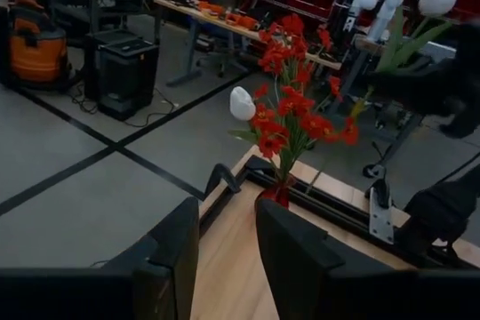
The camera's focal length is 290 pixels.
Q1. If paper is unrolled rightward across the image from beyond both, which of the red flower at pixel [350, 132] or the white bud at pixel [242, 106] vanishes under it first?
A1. The white bud

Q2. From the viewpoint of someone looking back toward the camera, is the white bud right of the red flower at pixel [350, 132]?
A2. Yes

